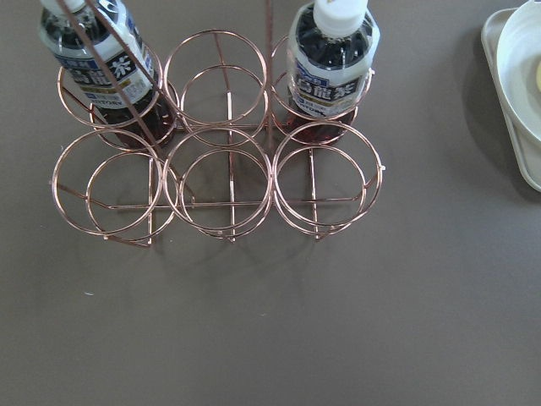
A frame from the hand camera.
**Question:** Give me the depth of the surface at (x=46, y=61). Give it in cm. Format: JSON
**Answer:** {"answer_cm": 46}

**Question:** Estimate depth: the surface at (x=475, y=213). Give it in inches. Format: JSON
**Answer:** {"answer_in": 17}

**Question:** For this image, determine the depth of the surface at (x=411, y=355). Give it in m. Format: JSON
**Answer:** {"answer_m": 0.40}

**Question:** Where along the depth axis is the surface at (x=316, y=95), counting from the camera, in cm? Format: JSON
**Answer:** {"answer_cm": 29}

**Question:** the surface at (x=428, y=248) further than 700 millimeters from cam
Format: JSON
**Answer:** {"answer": false}

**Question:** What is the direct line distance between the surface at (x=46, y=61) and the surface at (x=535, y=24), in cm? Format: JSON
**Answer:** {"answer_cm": 56}

